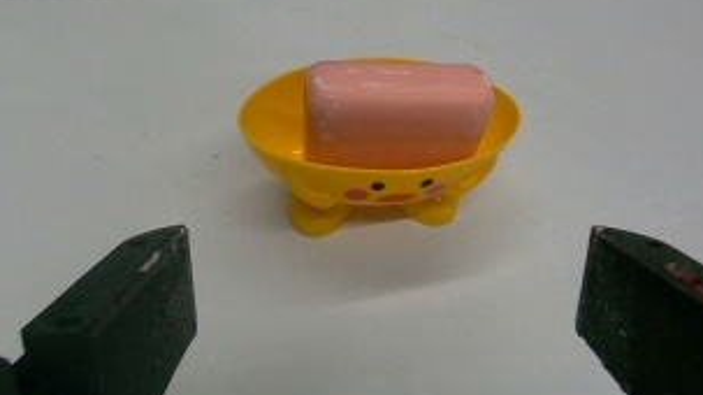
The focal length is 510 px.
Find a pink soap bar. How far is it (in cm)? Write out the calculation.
Position in the image: (397, 115)
Endpoints: (308, 113), (489, 118)
Size in pixels = √((489 − 308)² + (118 − 113)²) = 181 px
True size ≈ 7.4 cm
Distance = focal length × true size ÷ size in pixels = 510 × 7.4 ÷ 181 = 20.9 cm
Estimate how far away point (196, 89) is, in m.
0.31
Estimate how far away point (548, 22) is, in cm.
39.0
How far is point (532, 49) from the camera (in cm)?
36.5
